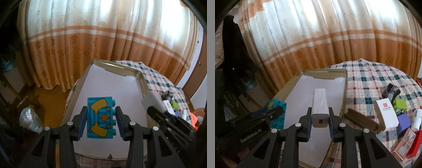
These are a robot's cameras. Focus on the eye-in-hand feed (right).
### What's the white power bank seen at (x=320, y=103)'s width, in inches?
The white power bank seen at (x=320, y=103): about 0.8 in.

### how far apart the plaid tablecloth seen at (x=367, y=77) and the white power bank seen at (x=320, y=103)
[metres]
It comes to 0.255 m.

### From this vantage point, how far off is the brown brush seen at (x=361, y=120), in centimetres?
Approximately 14.5 cm.

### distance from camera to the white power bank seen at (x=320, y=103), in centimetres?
Estimated at 10.3 cm.

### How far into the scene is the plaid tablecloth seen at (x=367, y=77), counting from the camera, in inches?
The camera is 10.5 in from the plaid tablecloth seen at (x=367, y=77).

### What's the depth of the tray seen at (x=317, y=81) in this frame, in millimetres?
305 mm or so.

